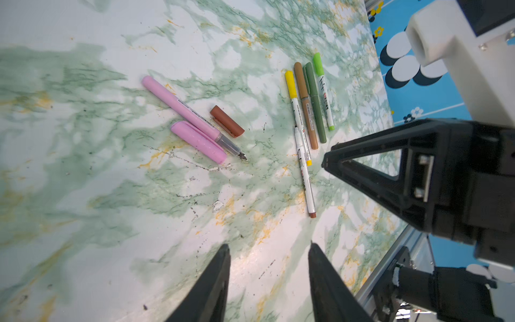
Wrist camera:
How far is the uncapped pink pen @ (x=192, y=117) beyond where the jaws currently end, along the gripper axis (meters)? 0.113 m forward.
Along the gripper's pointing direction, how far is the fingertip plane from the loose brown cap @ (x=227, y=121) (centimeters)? The loose brown cap @ (x=227, y=121) is 13.2 cm ahead.
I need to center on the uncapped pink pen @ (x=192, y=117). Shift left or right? left
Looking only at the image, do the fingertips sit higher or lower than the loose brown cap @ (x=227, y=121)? The fingertips are lower in the image.
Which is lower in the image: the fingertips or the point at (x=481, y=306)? The point at (x=481, y=306) is lower in the image.
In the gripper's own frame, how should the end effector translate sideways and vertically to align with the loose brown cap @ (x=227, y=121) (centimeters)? The sideways and vertical offset from the gripper's axis to the loose brown cap @ (x=227, y=121) is 4.4 cm left and 2.4 cm up.
